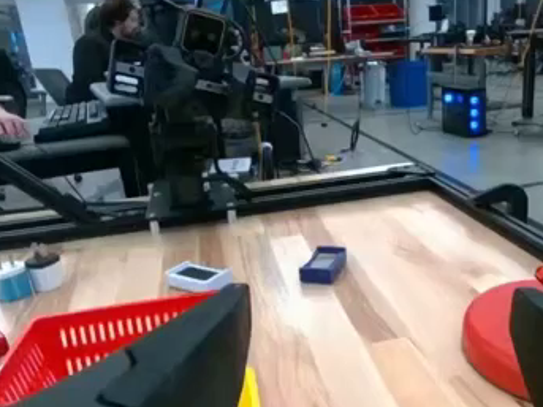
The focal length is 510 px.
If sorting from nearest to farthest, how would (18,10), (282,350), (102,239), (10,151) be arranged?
1. (282,350)
2. (102,239)
3. (10,151)
4. (18,10)

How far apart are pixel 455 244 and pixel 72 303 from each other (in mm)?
426

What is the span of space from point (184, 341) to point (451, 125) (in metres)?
4.93

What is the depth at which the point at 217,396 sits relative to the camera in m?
0.09

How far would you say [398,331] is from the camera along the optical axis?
0.43m

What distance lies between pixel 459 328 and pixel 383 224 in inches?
10.48

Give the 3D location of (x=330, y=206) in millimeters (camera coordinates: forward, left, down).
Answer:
(779, -91, 5)

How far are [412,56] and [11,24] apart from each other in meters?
3.36

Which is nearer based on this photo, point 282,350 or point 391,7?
point 282,350

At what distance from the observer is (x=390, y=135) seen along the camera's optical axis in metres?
4.60

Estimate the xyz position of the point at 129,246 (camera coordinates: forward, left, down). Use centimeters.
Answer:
(70.1, 18.3, 5.6)

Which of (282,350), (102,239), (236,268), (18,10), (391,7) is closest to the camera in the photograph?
(282,350)

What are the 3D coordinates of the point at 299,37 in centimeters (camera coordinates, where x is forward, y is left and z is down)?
(446.3, -25.8, -141.7)

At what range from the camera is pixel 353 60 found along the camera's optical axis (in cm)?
455.7

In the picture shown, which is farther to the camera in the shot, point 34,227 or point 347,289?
point 34,227

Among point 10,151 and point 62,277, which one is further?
point 10,151

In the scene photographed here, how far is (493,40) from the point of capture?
4551 mm

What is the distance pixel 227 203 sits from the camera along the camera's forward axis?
2.502 feet

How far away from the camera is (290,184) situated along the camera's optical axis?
2.746ft

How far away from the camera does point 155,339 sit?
8.0 centimetres

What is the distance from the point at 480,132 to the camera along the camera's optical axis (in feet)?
14.80

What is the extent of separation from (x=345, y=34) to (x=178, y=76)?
444.5 centimetres

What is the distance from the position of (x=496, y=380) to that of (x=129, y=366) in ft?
1.13
